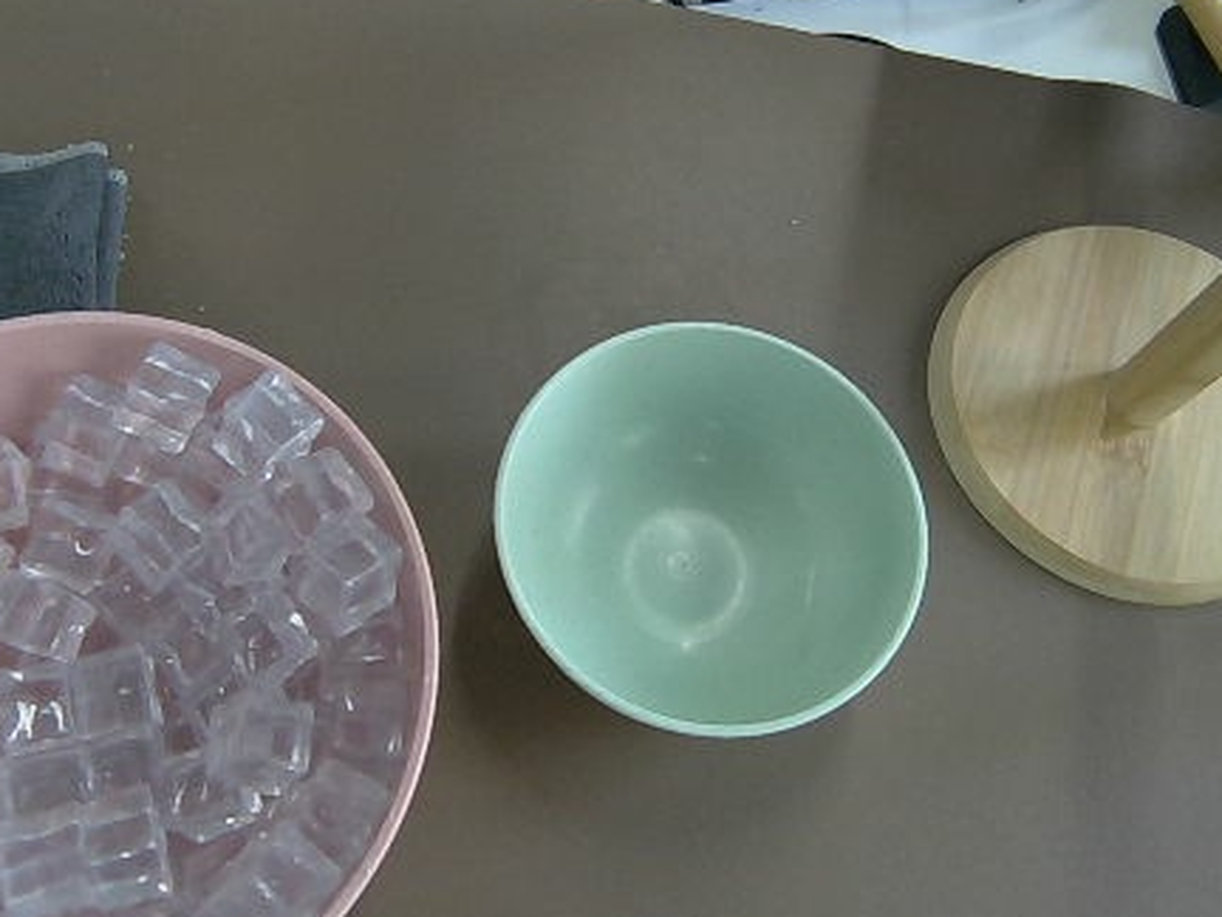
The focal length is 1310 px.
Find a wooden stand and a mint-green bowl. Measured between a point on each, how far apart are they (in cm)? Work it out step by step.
Wooden stand: pixel (1124, 386), depth ≈ 46.9 cm
Mint-green bowl: pixel (708, 516), depth ≈ 45.0 cm
Offset across the image ≈ 15.8 cm
Depth offset = 46.9 - 45.0 = 1.9 cm
Distance = √(offset across the image² + depth offset²) = √(15.8² + 1.9²) = 15.9 cm
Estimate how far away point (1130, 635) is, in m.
0.458
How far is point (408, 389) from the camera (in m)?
0.477
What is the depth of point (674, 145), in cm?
52.7
